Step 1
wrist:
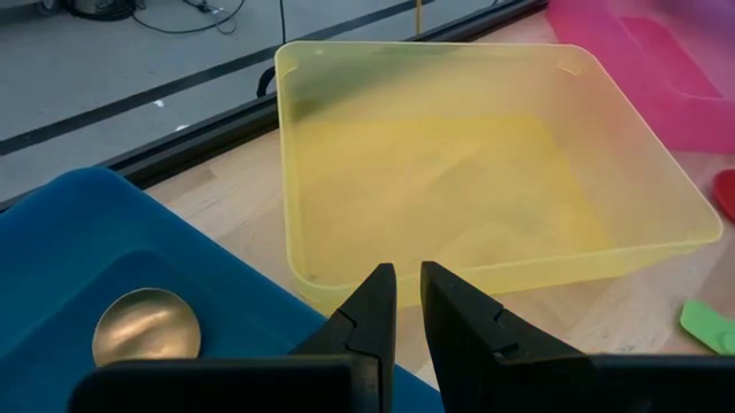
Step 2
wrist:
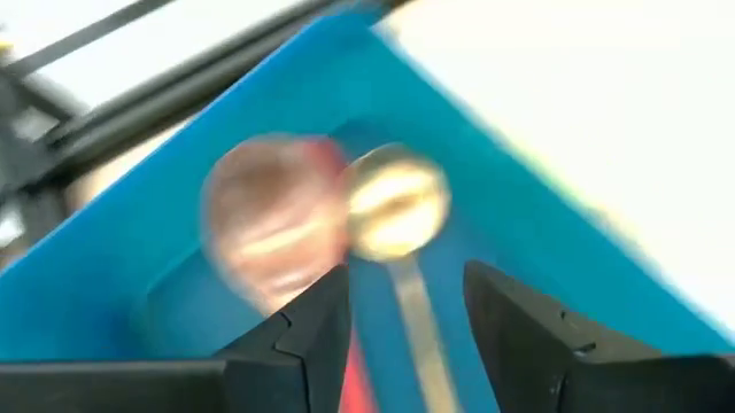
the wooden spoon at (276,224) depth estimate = 16.3 centimetres
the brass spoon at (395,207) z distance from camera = 17.6 centimetres
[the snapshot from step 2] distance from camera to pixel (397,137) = 20.0 centimetres
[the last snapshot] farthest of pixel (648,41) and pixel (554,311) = pixel (648,41)
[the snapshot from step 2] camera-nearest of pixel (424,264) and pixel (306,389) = pixel (306,389)
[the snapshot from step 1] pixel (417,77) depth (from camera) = 31.2 centimetres
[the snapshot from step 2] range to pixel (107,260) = 15.8 centimetres
